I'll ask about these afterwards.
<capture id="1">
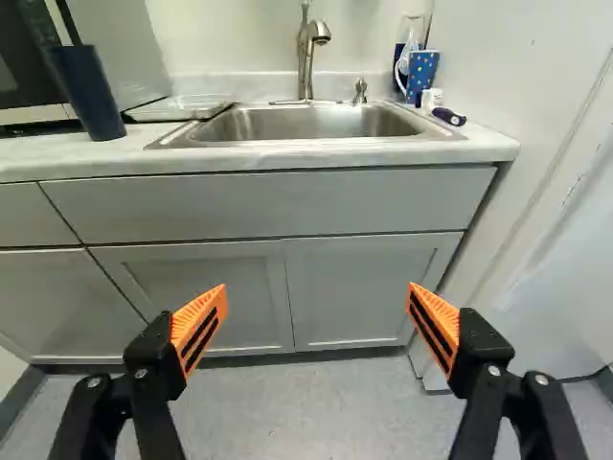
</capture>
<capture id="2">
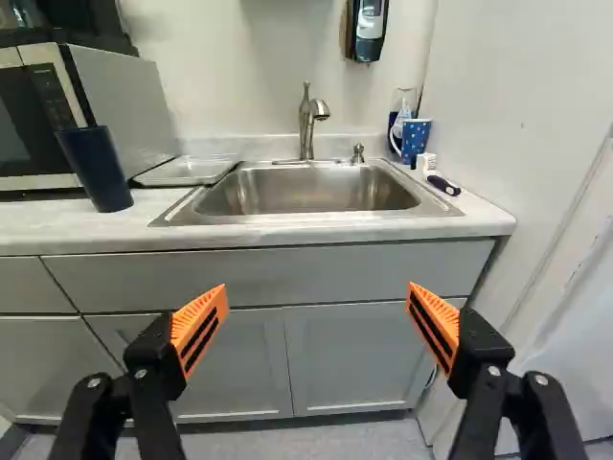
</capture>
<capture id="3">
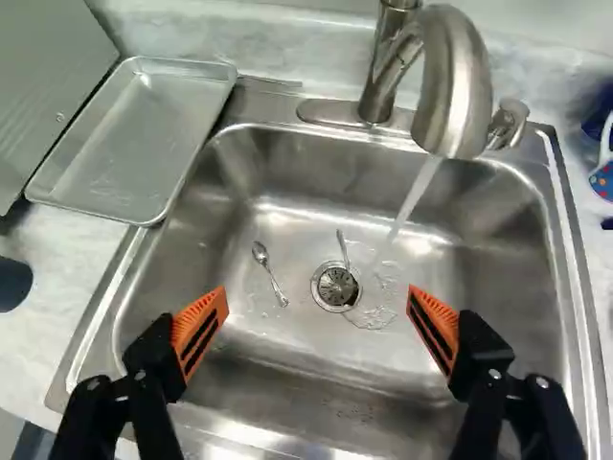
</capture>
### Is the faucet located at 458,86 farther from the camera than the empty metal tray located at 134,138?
Nope.

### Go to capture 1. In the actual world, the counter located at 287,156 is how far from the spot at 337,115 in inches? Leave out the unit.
18

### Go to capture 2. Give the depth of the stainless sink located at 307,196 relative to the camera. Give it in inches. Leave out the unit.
32

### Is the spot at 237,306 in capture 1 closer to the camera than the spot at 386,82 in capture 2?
Yep.

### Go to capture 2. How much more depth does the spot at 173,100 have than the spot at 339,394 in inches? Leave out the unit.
5

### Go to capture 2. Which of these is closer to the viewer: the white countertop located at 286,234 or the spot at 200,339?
spot at 200,339

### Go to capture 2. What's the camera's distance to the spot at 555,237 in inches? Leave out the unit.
14

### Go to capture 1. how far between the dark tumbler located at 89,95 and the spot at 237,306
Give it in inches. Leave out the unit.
21

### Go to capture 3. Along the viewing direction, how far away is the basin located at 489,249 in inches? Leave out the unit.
16

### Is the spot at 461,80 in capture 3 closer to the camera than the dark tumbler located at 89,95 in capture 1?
Yep.

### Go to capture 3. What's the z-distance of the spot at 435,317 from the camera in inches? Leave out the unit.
5

